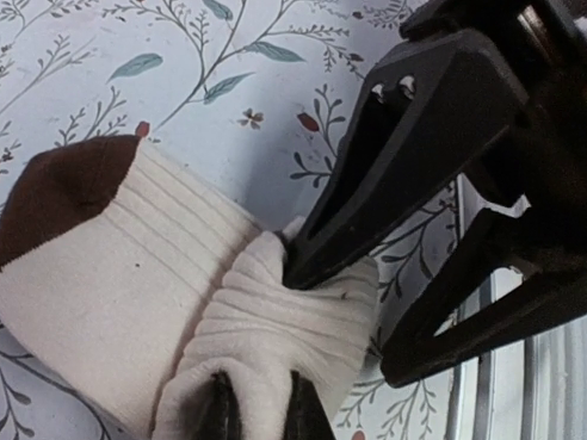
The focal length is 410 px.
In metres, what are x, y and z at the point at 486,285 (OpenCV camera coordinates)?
(0.086, 0.030, 0.167)

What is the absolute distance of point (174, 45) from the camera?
16.7 cm

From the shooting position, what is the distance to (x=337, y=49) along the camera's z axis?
201mm

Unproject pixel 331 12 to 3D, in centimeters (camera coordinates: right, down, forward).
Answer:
(2.4, -12.0, 21.6)

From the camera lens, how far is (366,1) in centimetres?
23.5

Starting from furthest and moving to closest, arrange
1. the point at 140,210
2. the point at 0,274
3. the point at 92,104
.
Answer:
the point at 92,104
the point at 140,210
the point at 0,274

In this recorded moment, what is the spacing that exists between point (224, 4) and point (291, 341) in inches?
6.87

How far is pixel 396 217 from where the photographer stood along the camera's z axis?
3.68 inches

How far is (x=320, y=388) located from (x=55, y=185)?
8.9 centimetres

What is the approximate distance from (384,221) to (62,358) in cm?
8.6

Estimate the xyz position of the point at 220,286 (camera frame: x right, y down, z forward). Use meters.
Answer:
(-0.021, 0.019, 0.115)

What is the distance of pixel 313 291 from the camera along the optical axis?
10.6cm

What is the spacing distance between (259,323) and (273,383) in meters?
0.016

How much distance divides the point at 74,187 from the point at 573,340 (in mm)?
228

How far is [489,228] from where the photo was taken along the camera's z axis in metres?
0.134

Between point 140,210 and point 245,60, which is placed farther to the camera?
point 245,60

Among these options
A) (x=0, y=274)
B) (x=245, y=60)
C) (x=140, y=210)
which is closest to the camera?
(x=0, y=274)

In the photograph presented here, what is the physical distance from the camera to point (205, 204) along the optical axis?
0.125 metres

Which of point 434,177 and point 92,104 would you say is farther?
point 92,104

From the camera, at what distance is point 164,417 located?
0.087m

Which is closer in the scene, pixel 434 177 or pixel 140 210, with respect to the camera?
pixel 434 177

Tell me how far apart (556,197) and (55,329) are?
13.9 cm

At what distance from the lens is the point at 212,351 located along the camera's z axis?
9.3cm
